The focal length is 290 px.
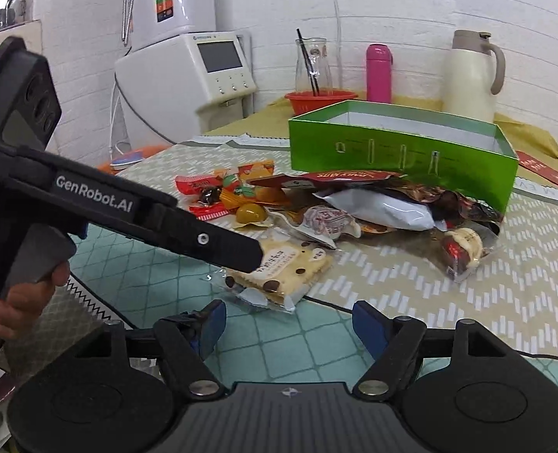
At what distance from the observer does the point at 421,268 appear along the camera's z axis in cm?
19.8

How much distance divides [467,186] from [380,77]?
18.06 inches

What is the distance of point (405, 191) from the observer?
211 mm

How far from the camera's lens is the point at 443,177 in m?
0.268

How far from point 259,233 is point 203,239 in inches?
5.53

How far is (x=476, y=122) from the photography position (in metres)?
0.366

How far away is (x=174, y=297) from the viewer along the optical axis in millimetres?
197

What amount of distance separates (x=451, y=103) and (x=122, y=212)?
2.201 feet

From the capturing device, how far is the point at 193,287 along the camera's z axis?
20.5 cm

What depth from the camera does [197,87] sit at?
682mm

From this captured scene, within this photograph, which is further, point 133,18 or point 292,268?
point 133,18

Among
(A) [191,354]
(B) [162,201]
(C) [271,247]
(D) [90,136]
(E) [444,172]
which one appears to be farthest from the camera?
(D) [90,136]

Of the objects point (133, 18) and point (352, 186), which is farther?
point (133, 18)

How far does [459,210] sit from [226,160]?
341mm

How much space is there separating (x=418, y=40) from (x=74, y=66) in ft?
3.565

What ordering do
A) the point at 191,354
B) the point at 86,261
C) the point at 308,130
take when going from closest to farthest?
the point at 191,354 → the point at 86,261 → the point at 308,130

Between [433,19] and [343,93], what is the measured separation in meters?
0.328

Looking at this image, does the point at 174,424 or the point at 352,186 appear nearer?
the point at 174,424

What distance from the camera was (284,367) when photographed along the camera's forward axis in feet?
0.474

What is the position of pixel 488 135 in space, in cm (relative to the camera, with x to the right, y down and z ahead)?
(33.7, -15.2, 36.2)

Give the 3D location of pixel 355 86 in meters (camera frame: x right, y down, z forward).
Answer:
(0.205, -0.385, 0.710)

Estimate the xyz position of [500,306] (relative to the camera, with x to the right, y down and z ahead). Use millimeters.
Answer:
(155, 55, 153)

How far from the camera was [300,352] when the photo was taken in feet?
0.498
